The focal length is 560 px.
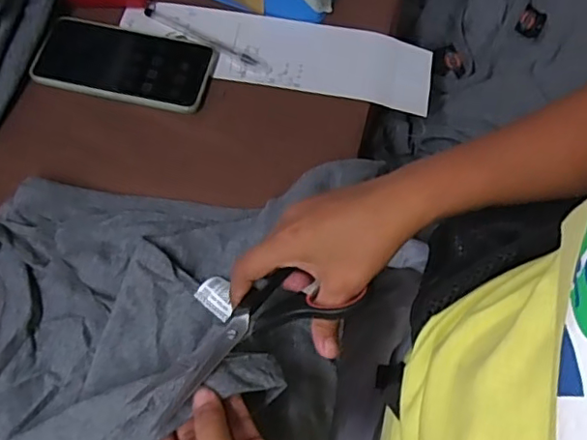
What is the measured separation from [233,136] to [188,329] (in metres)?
0.19

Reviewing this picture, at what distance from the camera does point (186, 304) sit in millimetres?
445

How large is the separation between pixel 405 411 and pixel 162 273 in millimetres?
222

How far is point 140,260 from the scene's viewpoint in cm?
45.6

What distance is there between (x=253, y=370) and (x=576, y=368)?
9.29 inches

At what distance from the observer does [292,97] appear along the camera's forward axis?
54.3 centimetres

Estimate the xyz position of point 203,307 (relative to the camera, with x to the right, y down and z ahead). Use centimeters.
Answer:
(-7.1, 6.9, 44.4)

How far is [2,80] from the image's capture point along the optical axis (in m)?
0.53

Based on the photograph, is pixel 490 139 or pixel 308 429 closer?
pixel 490 139

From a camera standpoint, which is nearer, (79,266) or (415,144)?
(79,266)

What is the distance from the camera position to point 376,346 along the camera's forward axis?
0.82m

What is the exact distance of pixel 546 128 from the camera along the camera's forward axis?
0.36 meters

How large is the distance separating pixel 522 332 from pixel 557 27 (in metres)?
0.50

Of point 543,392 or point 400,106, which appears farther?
point 400,106

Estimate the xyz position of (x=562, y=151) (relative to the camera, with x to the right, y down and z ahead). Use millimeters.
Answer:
(166, -42, 344)

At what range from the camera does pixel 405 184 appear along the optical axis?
361 millimetres

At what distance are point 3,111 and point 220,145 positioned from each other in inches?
8.18

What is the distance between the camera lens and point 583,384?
0.18 m

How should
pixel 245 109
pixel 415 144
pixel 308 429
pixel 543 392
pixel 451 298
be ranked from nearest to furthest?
pixel 543 392, pixel 451 298, pixel 308 429, pixel 245 109, pixel 415 144

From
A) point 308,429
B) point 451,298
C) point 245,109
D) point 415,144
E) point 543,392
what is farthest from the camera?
point 415,144

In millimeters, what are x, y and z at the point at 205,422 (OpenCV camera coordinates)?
(-53, 122, 340)

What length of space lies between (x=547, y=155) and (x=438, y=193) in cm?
7.0

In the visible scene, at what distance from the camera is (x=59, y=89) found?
54.2 cm
